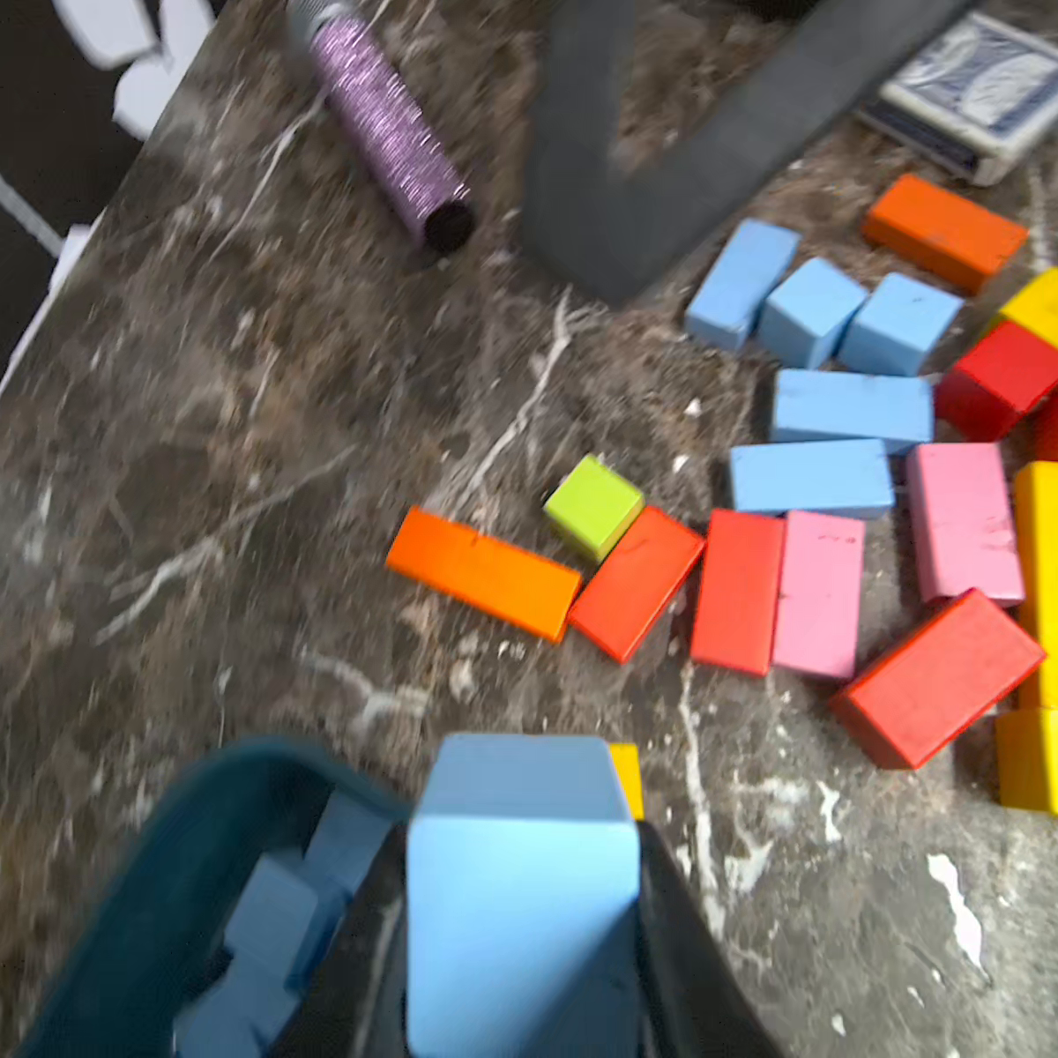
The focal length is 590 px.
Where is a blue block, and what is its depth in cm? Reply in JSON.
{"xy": [748, 270], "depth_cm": 29.0}
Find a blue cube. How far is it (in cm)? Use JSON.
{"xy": [818, 299], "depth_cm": 26.0}
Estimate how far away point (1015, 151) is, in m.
0.28
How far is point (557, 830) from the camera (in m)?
0.07
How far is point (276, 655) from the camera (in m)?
0.29
